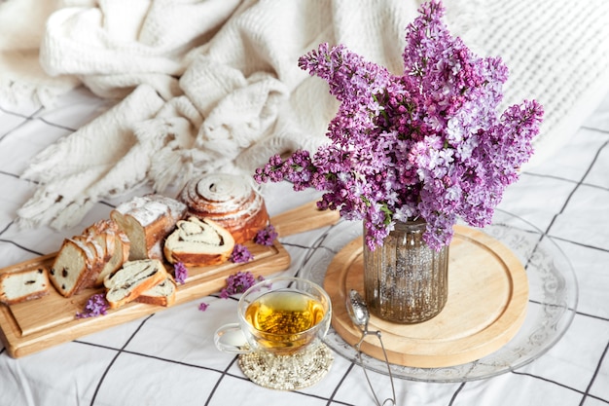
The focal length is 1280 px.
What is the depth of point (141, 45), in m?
1.805
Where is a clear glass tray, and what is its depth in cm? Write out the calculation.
Pixel: (539, 308)
Edge pixels: (300, 275), (576, 300)
Size in pixels = √((576 - 300)² + (300 - 275)²) = 277 px
Actual size ≈ 30.5 cm
Distance from the camera = focal length · actual size / size in pixels = 1280 · 30.5 / 277 = 140.9 cm
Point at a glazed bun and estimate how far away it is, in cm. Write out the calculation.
Pixel: (227, 203)
Edge pixels: (186, 184), (268, 223)
Size in pixels = √((268 - 186)² + (223 - 184)²) = 91 px
Actual size ≈ 10.7 cm
Distance from the camera = focal length · actual size / size in pixels = 1280 · 10.7 / 91 = 150.5 cm
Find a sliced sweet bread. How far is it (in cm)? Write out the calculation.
Pixel: (148, 223)
Edge pixels: (129, 259), (171, 199)
Size in pixels = √((171 - 129)² + (259 - 199)²) = 73 px
Actual size ≈ 8.4 cm
Distance from the camera = focal length · actual size / size in pixels = 1280 · 8.4 / 73 = 147.3 cm
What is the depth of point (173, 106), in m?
1.747
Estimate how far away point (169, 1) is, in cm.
180.6
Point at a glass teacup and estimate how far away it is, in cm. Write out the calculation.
Pixel: (277, 318)
Edge pixels: (214, 341), (329, 300)
Size in pixels = √((329 - 214)² + (341 - 300)²) = 122 px
Actual size ≈ 12.7 cm
Distance from the camera = focal length · actual size / size in pixels = 1280 · 12.7 / 122 = 133.2 cm
